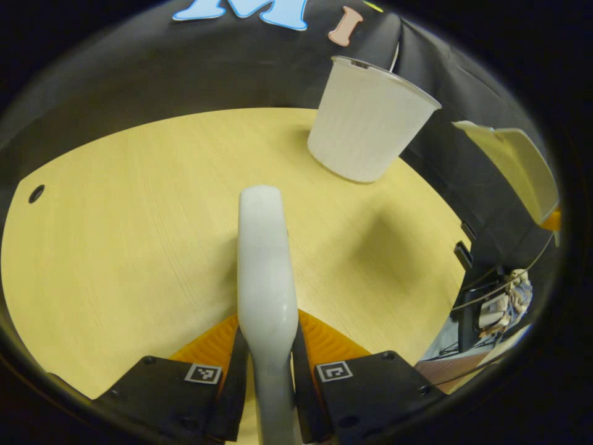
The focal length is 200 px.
From where the picture was taken, the spot at (271, 266) is about 12.4 cm away.
Looking through the camera, the wooden table @ (118, 235) is about 18.6 cm away.
From the wooden table @ (118, 235) to the spot at (245, 272) it is 21.1 cm.
The camera's distance to the spot at (115, 256) comes out to 16.8 cm.
